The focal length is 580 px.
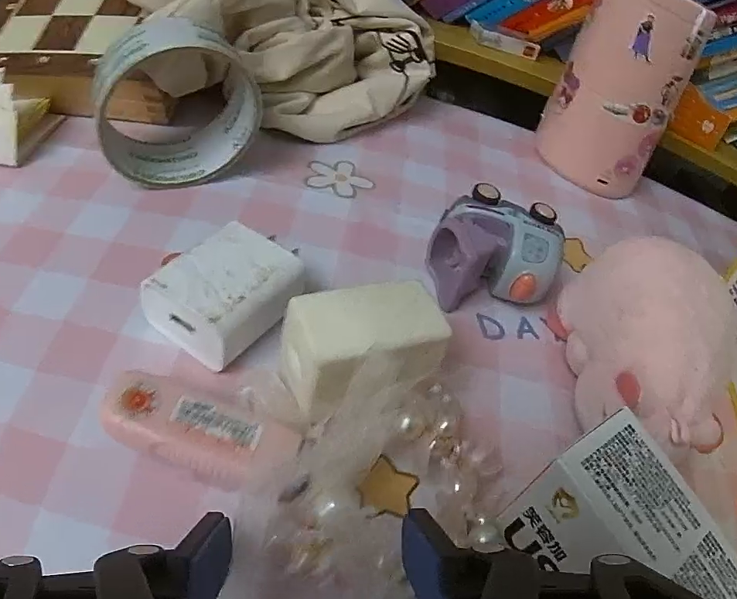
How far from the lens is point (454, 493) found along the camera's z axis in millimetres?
199

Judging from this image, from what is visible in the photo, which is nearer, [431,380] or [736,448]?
[431,380]

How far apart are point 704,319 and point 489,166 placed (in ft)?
0.689

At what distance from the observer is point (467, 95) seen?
0.473m

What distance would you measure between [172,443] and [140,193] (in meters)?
0.162

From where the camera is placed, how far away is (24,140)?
287mm

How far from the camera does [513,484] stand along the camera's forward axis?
8.31 inches

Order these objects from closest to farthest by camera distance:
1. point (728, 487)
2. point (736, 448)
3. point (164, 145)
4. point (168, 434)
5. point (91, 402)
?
1. point (168, 434)
2. point (91, 402)
3. point (728, 487)
4. point (736, 448)
5. point (164, 145)

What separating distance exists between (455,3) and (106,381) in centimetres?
43.7

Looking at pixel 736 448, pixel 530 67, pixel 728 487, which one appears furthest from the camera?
pixel 530 67

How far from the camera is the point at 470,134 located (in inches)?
16.30

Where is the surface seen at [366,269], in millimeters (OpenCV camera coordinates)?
(-1, -14, 278)

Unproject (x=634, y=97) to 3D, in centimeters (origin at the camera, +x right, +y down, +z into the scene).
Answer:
(17.9, -14.1, 34.5)

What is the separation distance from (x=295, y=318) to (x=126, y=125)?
0.214 metres

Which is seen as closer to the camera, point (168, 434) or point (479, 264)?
point (168, 434)

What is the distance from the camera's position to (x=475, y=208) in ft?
0.879

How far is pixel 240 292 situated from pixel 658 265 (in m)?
0.170

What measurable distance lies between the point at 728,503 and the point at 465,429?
5.73 inches

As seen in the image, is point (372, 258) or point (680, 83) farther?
point (680, 83)

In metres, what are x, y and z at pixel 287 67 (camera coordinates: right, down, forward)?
(-0.047, -0.144, 0.334)

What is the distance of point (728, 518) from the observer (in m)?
0.223

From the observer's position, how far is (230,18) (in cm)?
30.7

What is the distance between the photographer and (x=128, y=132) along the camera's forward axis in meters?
0.320
